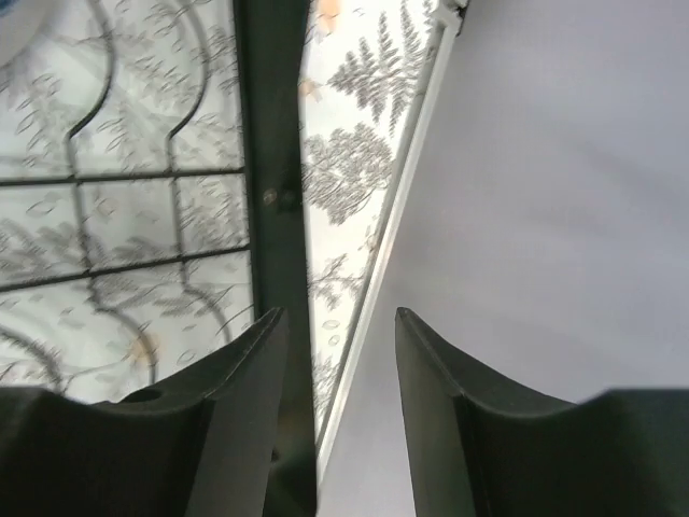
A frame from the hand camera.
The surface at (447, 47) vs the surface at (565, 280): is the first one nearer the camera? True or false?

false

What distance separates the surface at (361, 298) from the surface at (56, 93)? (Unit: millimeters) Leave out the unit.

188

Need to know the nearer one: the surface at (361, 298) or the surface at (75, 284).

surface at (75, 284)

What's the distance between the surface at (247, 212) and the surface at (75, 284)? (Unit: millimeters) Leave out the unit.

83

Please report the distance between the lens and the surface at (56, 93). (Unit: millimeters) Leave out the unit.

163

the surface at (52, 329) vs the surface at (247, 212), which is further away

surface at (247, 212)

